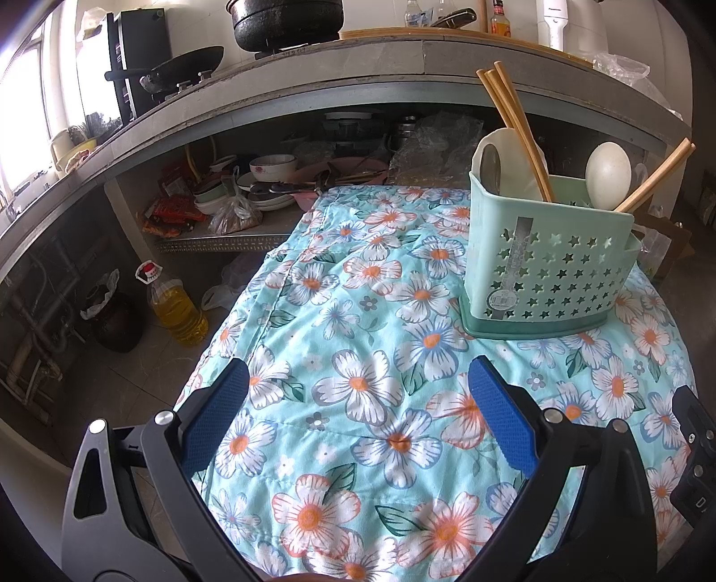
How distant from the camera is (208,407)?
7.0cm

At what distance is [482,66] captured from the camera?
0.270 meters

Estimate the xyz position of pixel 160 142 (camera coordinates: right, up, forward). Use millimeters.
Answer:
(-470, 337, 453)

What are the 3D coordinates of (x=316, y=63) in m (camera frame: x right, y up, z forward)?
(-0.067, 0.338, 0.314)

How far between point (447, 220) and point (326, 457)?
0.343m

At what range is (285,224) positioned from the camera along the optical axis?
0.706m

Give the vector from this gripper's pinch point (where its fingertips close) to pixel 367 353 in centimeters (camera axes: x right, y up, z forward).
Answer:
(0.7, -2.7, 11.5)

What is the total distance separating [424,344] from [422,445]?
0.305ft

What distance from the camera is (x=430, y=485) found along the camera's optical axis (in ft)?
0.505

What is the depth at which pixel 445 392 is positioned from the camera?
0.207 metres

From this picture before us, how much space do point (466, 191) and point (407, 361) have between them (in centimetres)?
37.5

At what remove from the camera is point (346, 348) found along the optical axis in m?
0.249

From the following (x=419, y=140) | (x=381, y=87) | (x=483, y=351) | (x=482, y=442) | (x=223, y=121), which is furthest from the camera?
(x=419, y=140)

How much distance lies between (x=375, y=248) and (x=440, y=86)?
29.0cm

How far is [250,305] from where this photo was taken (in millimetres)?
306

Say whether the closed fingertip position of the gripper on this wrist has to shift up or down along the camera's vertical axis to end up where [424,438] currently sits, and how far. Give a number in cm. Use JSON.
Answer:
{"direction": "down", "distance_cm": 8.2}

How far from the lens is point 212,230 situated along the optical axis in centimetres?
74.5

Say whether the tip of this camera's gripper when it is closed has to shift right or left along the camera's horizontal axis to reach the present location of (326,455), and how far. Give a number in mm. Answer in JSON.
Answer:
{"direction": "left", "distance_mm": 25}

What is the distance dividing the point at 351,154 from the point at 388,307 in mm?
675

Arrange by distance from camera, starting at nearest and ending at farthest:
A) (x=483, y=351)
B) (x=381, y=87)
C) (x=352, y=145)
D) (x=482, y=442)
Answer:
1. (x=482, y=442)
2. (x=483, y=351)
3. (x=381, y=87)
4. (x=352, y=145)

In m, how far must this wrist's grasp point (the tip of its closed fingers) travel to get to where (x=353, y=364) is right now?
0.113

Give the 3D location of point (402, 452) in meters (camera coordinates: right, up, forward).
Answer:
(0.032, -0.126, 0.177)

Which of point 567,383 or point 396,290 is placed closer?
point 567,383

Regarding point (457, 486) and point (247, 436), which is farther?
point (247, 436)

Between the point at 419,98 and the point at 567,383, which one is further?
the point at 419,98

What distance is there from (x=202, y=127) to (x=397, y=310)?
538mm

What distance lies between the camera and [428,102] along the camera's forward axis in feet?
1.213
